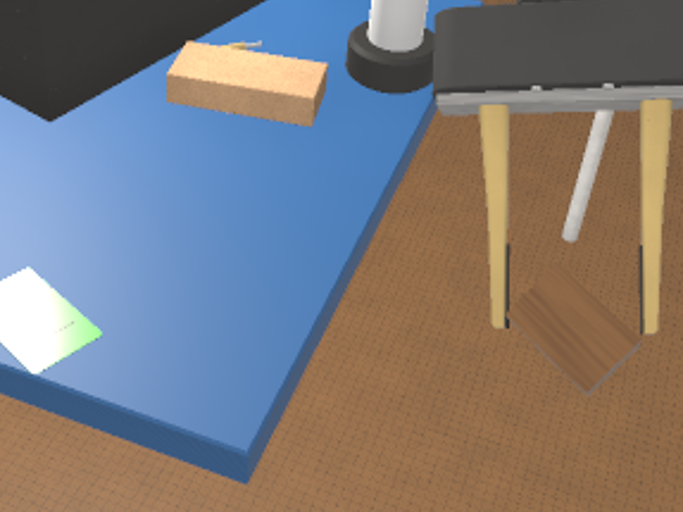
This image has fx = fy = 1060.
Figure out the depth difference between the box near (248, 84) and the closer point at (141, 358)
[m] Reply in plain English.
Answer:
The box near (248, 84) is farther from the camera than the point at (141, 358) by 0.201 meters.
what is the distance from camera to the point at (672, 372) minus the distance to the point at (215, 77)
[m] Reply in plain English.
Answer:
Behind the point at (215, 77), at a greater camera distance, sits the point at (672, 372), by 0.932 meters.
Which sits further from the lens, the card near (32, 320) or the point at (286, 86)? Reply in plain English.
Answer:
Between the point at (286, 86) and the card near (32, 320), the one lying at greater depth is the point at (286, 86).
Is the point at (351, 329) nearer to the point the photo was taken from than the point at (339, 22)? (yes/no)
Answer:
no
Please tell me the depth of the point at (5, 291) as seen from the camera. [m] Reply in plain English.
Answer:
From the viewpoint of this photo, the point at (5, 291) is 0.701 meters away.
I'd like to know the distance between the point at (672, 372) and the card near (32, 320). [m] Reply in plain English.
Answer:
Going straight from the point at (672, 372) to the card near (32, 320) covers 1.349 meters.
